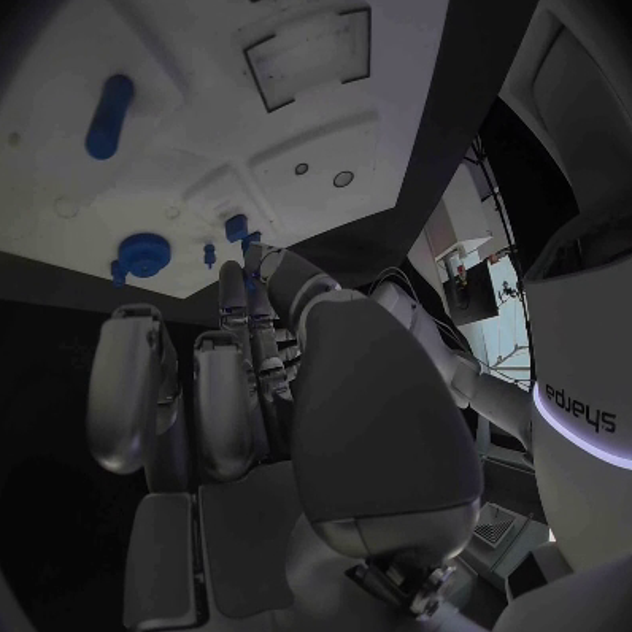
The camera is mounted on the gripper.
deeper object, the surface at column 467, row 216 vs the surface at column 389, row 204 ... The surface at column 467, row 216
the surface at column 405, row 231 camera distance ... 40.8 cm
the surface at column 488, row 250 distance to camera ... 230.5 cm
the surface at column 389, row 204 to the surface at column 442, row 167 dist ... 8.8 cm
estimated depth of the surface at column 442, row 167 ... 23.8 cm
the surface at column 296, row 94 z-depth ... 10.5 cm
direct distance the surface at column 488, row 250–the surface at column 296, row 94 ... 325.7 cm
depth to the surface at column 372, row 229 ... 36.0 cm
